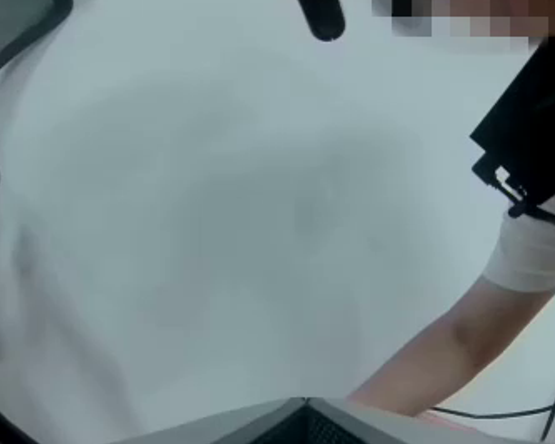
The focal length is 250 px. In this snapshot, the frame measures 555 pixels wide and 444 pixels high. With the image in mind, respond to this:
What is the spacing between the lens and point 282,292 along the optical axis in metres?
0.361

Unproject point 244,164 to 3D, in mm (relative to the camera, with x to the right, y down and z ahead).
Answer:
(-50, -86, 387)

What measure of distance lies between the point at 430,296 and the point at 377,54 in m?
0.446

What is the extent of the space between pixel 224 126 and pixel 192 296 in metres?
0.262

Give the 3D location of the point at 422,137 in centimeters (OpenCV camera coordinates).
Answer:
(24.4, -15.7, 39.8)

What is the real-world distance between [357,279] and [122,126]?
45.0 cm

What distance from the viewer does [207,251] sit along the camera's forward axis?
0.370 metres

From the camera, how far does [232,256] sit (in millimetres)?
369

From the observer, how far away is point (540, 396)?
333mm

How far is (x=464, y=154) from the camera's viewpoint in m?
0.400

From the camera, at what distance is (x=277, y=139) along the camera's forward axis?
0.390m

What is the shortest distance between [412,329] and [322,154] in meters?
0.320

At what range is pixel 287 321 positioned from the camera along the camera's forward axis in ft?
1.164

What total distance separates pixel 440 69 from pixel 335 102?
25.5 centimetres

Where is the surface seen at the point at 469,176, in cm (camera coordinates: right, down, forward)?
(34.7, -10.2, 39.4)

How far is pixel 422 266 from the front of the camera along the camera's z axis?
14.45 inches

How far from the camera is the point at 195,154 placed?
0.388 m

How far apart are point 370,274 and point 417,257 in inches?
3.47
